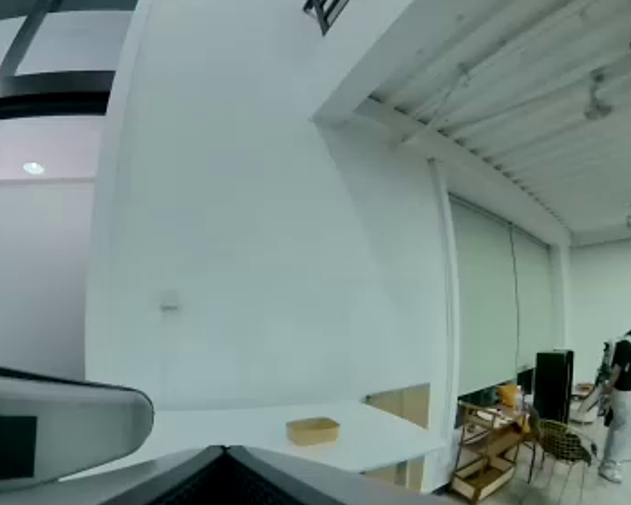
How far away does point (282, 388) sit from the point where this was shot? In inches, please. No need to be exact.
46
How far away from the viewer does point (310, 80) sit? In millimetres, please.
1636
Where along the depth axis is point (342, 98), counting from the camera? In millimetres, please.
1527
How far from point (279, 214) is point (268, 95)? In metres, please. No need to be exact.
0.75
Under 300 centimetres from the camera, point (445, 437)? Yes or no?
yes
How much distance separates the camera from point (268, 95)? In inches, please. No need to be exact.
61
